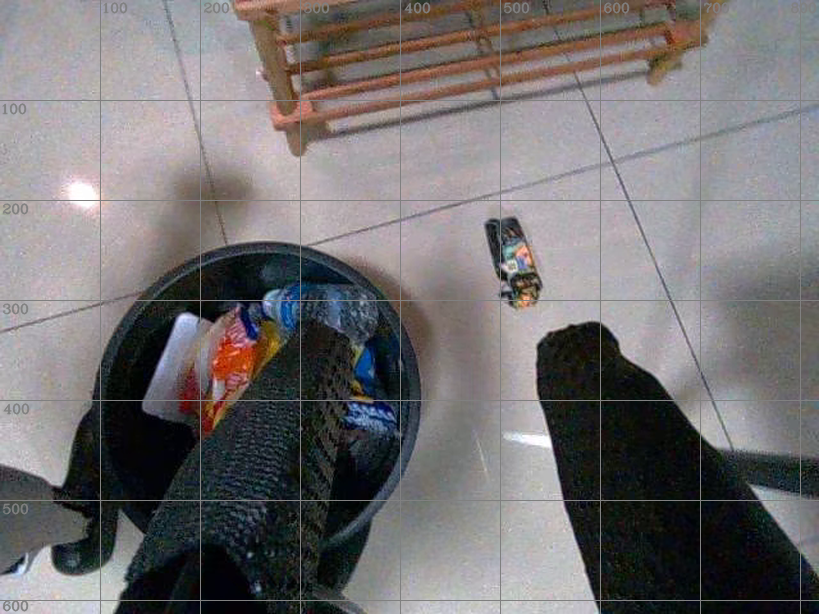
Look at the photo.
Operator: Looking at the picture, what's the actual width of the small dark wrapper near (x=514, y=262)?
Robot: Around 5.1 cm
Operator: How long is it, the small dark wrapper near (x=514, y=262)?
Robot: Around 12.0 cm
